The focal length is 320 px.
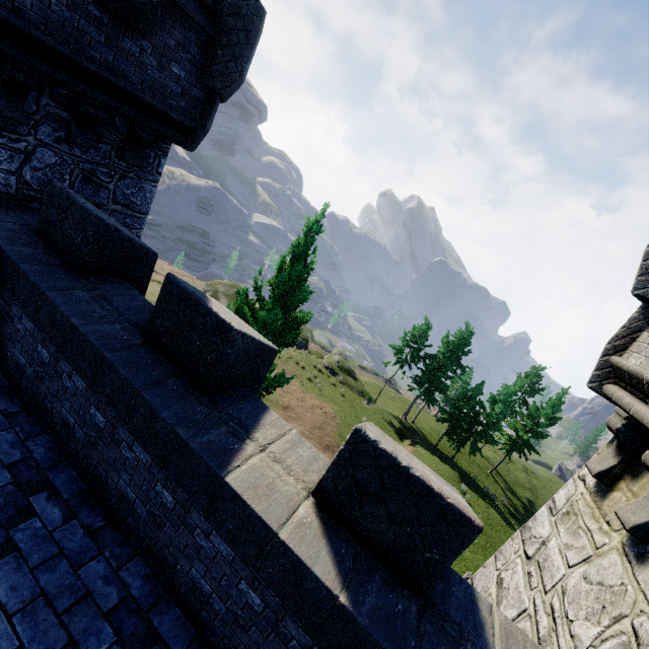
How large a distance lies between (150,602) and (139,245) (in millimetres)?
4887

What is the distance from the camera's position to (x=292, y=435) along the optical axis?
13.5 feet

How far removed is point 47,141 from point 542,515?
1013 cm

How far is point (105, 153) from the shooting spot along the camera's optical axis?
664 centimetres

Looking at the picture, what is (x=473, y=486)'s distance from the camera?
29.7 m

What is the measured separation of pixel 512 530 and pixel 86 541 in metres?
32.7

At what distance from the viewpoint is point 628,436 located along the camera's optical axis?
371 centimetres

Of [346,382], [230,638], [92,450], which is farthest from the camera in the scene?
[346,382]

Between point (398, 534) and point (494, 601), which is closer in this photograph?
point (398, 534)

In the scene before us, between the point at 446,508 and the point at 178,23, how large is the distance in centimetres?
864

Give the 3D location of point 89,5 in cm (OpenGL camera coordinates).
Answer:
(-357, 486, -494)

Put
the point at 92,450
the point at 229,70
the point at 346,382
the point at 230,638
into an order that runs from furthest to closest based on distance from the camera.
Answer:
the point at 346,382 > the point at 229,70 > the point at 92,450 > the point at 230,638

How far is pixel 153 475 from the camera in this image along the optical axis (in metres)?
3.54

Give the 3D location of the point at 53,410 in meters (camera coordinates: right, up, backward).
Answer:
(-3.63, -1.15, -4.34)

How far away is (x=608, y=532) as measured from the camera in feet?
11.2

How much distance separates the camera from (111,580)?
340 centimetres

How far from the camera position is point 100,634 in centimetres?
303

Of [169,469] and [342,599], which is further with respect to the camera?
[169,469]

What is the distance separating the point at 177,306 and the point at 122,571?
2.96 m

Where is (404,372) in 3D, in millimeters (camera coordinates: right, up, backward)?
(9314, -5636, -37969)

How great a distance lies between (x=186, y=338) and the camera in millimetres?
4039

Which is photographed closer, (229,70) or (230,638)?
(230,638)

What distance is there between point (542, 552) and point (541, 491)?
48.7 meters
